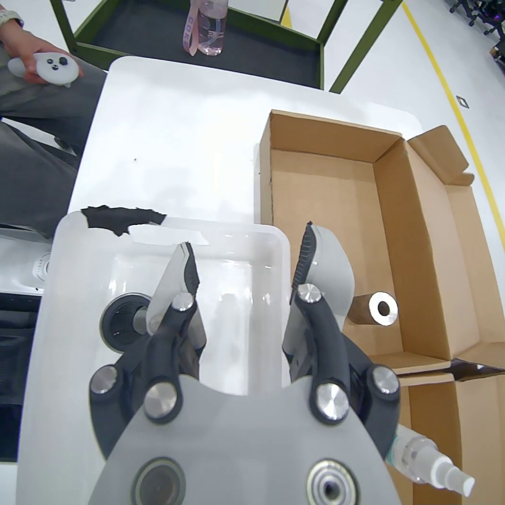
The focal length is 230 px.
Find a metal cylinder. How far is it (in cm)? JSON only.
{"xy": [378, 307], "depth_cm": 27.7}
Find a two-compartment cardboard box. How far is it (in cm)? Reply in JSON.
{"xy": [397, 202], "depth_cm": 34.3}
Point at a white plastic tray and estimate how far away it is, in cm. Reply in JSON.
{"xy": [242, 262], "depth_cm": 30.1}
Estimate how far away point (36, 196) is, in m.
0.380
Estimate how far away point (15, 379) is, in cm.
45.1
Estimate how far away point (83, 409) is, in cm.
22.6
